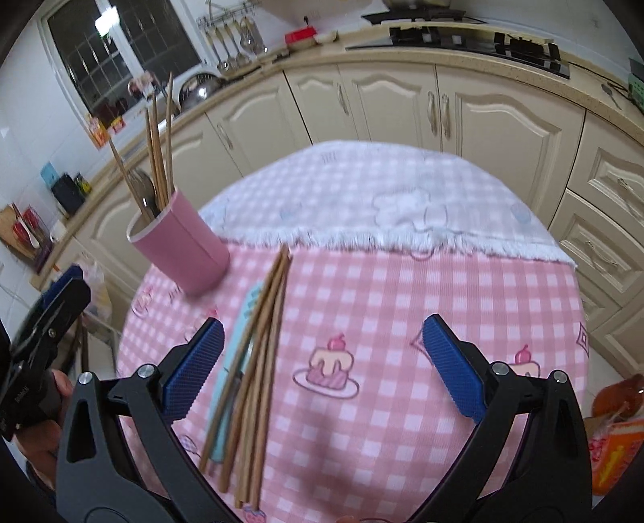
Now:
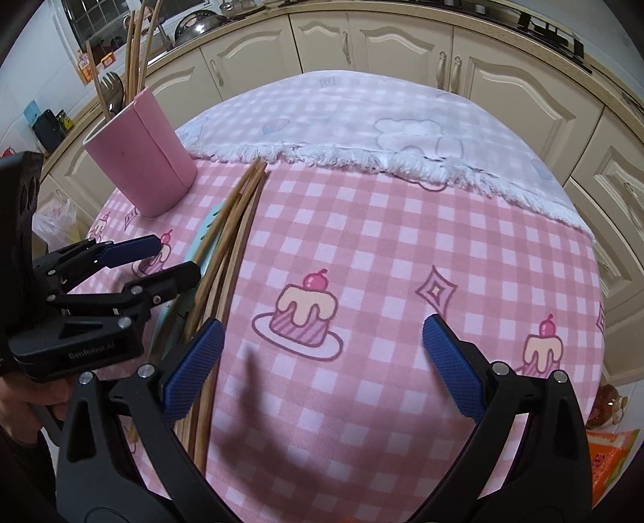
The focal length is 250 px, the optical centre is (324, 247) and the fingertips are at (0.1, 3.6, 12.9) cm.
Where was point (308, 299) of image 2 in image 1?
[332, 357]
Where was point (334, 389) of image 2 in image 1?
[355, 417]
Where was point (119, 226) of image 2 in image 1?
[164, 301]
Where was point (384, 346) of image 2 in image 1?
[389, 385]
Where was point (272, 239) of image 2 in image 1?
[301, 314]
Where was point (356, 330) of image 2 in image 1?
[367, 375]
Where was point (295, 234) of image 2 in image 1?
[318, 308]
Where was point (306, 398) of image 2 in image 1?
[335, 426]
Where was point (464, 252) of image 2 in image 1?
[448, 307]
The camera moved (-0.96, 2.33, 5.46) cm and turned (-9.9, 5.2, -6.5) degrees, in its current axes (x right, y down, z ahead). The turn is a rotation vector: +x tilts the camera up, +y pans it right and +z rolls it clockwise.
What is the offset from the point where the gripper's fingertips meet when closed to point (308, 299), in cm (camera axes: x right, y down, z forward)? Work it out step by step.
Same point in image 1: (332, 357)
Lens distortion: small
With the camera's turn undone = (332, 357) rotated by (9.9, -5.2, 6.5) degrees = (300, 308)
Parallax in y = 308 - 299 = 9 px, too small to triangulate
Depth ~ 14.2 cm
Right of the camera = (x - centre x) * depth / focal length = (308 - 324) * 14.2 / 250 = -0.9 cm
Down from the camera = (y - centre y) * depth / focal length = (299 - 247) * 14.2 / 250 = 3.0 cm
From the fingertips = (right, down, depth) - fingertips = (-0.9, 3.0, 14.2) - (0.1, 3.6, 12.9) = (-1.0, -0.6, 1.3) cm
Would the fingertips close on that exact spot? maybe
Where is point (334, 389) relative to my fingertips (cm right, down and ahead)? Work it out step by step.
Same point in image 1: (355, 417)
Lens distortion: too large to triangulate
Depth ~ 11.4 cm
Right of the camera ~ 0.5 cm
Down from the camera ~ 7.3 cm
From the fingertips = (right, down, depth) - fingertips = (0.5, 7.3, 11.4) - (0.1, 3.6, 12.9) = (0.4, 3.7, -1.5) cm
Would the fingertips close on that exact spot? no
